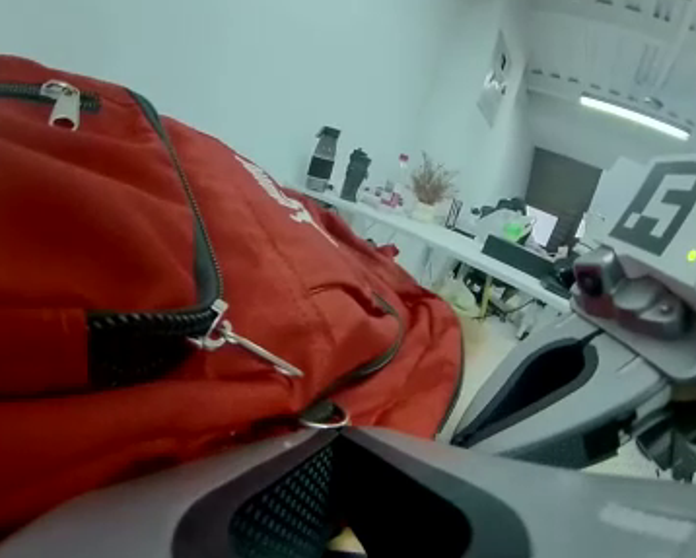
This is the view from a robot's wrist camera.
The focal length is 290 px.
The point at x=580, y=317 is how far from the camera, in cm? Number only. 15.4
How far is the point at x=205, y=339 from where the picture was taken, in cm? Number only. 7.5
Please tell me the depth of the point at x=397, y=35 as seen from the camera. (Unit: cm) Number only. 122.5
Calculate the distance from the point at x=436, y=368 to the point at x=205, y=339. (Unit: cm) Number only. 16.8
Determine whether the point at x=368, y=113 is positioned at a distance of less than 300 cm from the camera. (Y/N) Y
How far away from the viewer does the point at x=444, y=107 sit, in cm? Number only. 170.1
